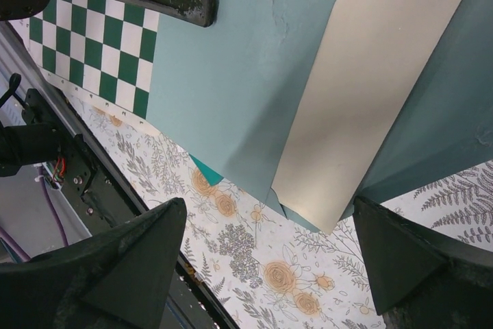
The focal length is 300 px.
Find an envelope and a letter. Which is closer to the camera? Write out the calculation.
Envelope: at (223, 89), depth ≈ 14.8 cm
Letter: at (361, 116), depth ≈ 12.1 cm
Comparison: 12.1 < 14.8
Answer: letter
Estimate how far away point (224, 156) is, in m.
0.166
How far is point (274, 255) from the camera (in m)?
0.343
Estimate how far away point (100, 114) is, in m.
0.440
